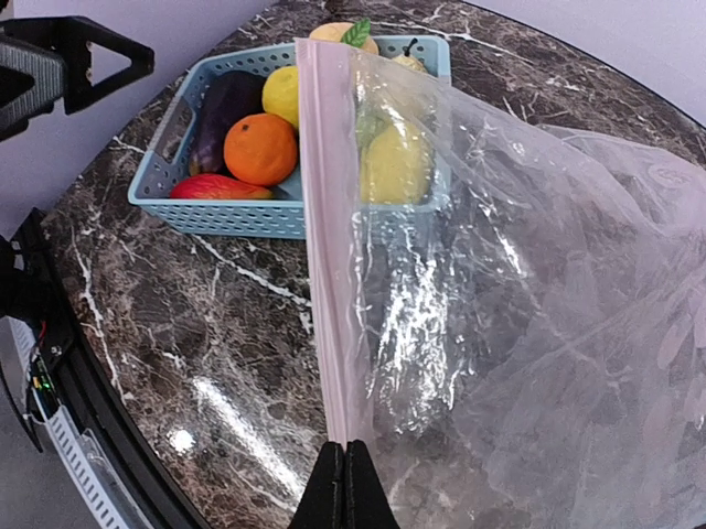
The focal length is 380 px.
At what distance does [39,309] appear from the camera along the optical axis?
37.5 centimetres

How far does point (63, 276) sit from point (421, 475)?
1.624 ft

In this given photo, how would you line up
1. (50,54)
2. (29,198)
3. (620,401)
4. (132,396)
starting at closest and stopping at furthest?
(50,54), (620,401), (132,396), (29,198)

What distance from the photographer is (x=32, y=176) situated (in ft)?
1.529

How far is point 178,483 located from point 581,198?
470 millimetres

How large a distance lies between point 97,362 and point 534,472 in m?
0.448

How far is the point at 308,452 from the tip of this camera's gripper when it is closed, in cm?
21.9

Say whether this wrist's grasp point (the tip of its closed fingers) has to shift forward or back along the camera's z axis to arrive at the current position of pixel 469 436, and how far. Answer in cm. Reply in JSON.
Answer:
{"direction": "forward", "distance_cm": 16.9}

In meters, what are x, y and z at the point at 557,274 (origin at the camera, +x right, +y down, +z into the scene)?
(0.186, 0.009, 0.291)

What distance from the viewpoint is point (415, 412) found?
28.0 cm

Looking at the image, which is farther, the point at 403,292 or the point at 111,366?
the point at 111,366

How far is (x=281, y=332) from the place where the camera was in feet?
1.083

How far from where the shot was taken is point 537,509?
22.6 cm

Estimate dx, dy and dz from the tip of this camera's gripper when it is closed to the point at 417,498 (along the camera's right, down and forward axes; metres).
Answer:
(0.058, 0.130, 0.159)

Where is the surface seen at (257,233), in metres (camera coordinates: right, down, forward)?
(-0.081, -0.031, 0.355)

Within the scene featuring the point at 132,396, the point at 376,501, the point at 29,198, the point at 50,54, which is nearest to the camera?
the point at 376,501

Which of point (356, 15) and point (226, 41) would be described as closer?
point (356, 15)

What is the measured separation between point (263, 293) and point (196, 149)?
0.176 meters

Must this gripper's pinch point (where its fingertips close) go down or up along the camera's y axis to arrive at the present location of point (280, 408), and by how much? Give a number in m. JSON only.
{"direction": "down", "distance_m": 0.070}

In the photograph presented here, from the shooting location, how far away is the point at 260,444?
0.295 m

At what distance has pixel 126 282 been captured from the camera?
390 mm

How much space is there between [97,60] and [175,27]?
0.145 metres

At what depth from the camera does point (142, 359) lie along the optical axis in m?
0.348

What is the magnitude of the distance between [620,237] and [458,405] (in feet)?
0.720

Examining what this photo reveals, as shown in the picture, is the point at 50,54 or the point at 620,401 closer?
the point at 50,54

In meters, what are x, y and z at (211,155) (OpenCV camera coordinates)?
(-0.139, -0.116, 0.373)

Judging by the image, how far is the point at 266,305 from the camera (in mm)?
343
